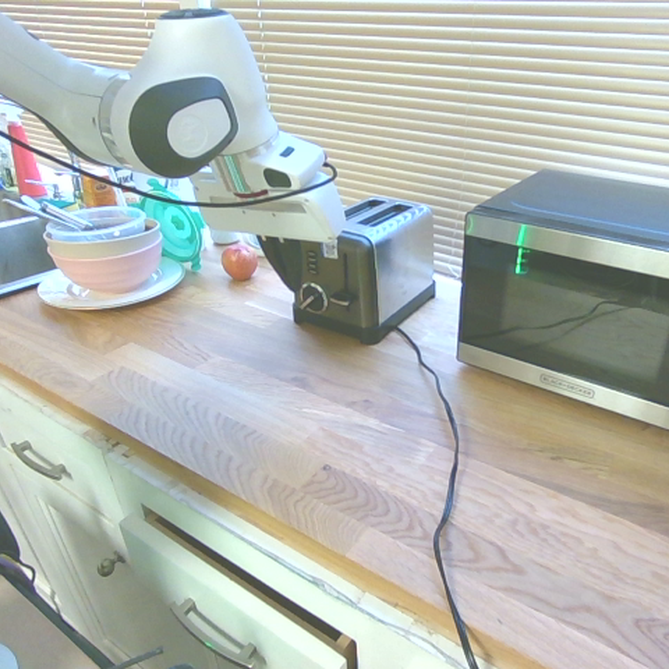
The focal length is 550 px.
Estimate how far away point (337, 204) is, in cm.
64.7
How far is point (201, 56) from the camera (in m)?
0.518
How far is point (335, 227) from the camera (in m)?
0.646
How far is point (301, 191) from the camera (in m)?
0.613
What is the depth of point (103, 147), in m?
0.527
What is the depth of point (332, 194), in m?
0.636
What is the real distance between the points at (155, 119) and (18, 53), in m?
0.132
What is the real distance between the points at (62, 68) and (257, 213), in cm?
23.3
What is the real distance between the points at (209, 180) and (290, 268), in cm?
14.5
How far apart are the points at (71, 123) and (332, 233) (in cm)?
27.6
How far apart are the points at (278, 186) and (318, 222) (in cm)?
6.2
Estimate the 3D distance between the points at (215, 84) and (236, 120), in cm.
3.8
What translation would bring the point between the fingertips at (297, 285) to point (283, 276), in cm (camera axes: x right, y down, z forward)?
-1.5, -1.0, -2.0
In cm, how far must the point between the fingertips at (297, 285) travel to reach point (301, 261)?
4.2
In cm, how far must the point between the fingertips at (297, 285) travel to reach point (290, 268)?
4.2
